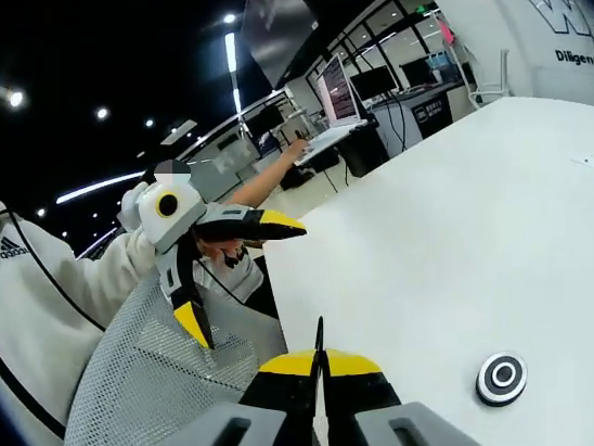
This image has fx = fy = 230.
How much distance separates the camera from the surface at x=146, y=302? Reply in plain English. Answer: Looking through the camera, the surface at x=146, y=302 is about 8.1 inches away.
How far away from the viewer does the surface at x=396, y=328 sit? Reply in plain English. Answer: The distance between the camera and the surface at x=396, y=328 comes out to 7.6 inches.
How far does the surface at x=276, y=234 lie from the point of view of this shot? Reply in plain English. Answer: Judging by eye, the surface at x=276, y=234 is 9.0 inches from the camera.
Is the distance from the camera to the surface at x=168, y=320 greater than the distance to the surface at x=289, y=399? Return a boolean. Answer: true
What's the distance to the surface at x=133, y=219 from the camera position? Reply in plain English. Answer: Judging by eye, the surface at x=133, y=219 is 8.1 inches from the camera.
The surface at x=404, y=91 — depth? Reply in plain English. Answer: Judging by eye, the surface at x=404, y=91 is 81.1 inches from the camera.
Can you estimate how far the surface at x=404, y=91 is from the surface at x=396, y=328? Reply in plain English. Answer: Between the surface at x=396, y=328 and the surface at x=404, y=91, the distance is 105.5 inches.
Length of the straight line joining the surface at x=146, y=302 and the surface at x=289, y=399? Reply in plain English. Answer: The surface at x=146, y=302 and the surface at x=289, y=399 sit about 8.8 inches from each other.
